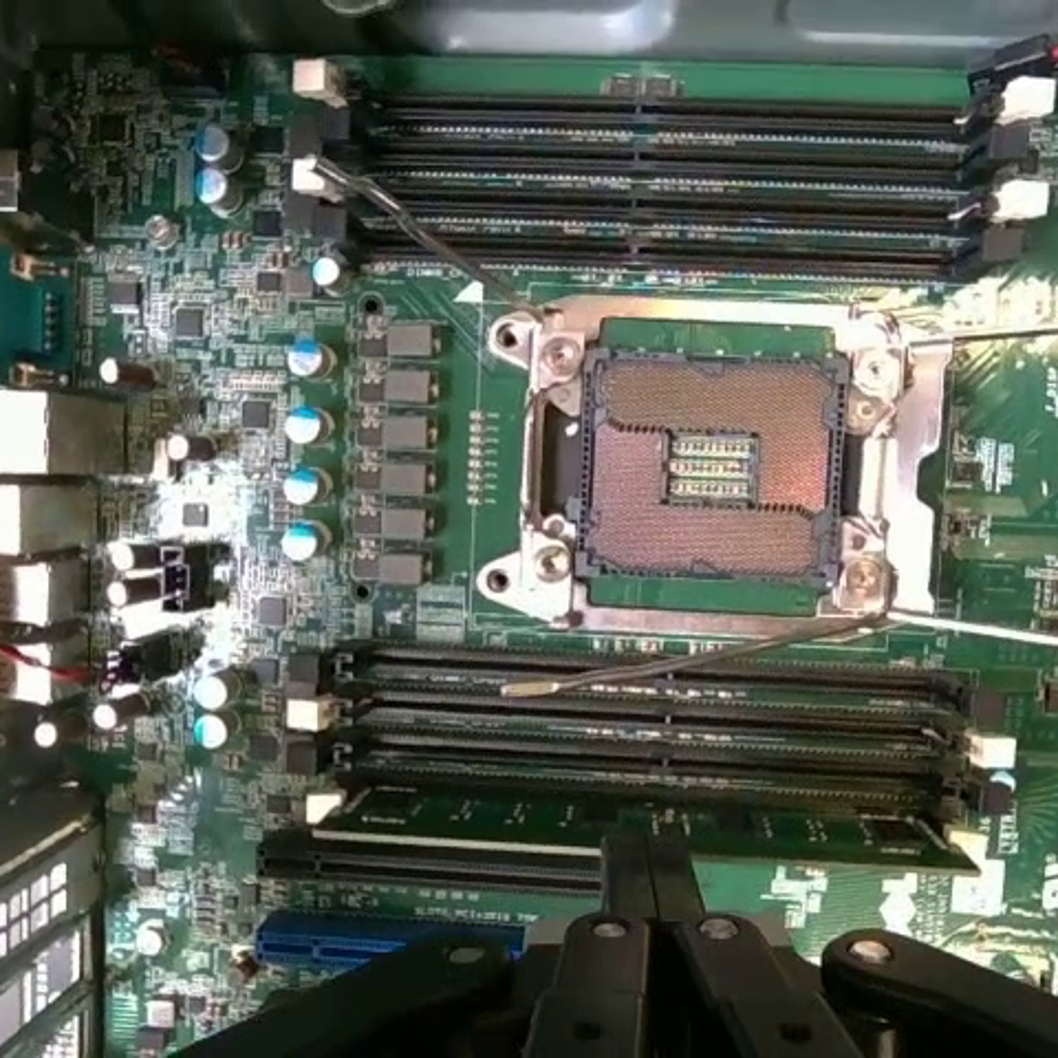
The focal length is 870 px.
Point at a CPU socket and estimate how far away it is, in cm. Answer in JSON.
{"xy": [702, 472], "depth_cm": 19.8}
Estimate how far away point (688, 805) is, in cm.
19.9
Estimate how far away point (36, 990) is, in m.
0.192
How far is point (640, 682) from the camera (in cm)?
20.0
